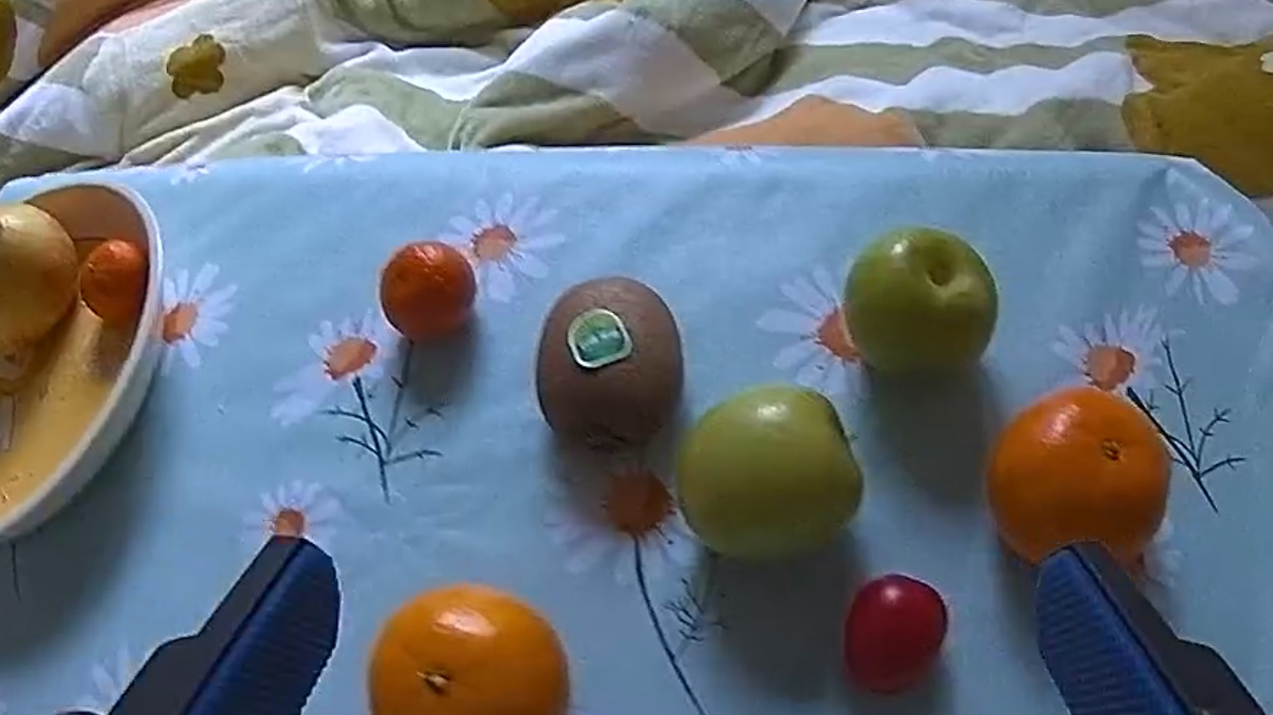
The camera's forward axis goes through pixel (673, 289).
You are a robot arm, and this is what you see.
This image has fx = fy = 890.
where is the brown kiwi relative to the camera? answer as x, y, z in cm, using x right, y down, z forward. [-2.0, 3.1, 27.8]
